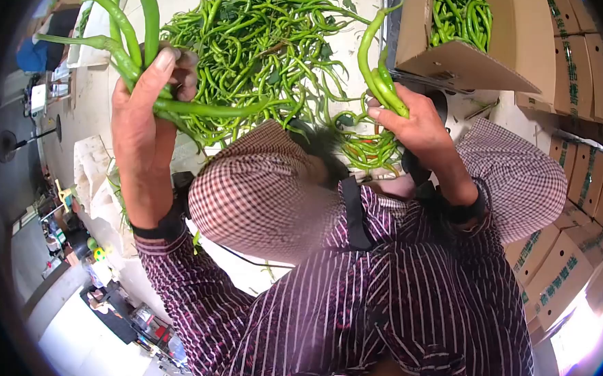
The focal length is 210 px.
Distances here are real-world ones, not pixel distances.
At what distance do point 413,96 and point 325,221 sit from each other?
0.25 meters

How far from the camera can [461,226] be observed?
0.24 metres

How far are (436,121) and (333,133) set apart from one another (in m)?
0.43

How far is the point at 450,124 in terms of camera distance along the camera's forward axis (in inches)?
20.38

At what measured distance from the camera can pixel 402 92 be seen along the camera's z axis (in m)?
0.22

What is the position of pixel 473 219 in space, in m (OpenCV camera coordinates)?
(0.241, 0.051, 0.223)

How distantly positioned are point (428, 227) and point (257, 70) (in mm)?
625

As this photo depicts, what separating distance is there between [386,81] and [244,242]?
26.2 centimetres

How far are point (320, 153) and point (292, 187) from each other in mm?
368

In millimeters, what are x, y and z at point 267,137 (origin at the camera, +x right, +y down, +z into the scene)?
(-67, -96, 395)

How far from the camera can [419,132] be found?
206mm

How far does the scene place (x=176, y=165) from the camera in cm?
61.0

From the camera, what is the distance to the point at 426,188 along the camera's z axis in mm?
274

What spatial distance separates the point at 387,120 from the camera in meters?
0.23

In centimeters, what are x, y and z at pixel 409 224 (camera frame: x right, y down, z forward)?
(18.3, 6.6, 32.3)

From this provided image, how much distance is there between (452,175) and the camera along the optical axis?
0.20 meters

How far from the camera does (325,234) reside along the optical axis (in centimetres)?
35.1
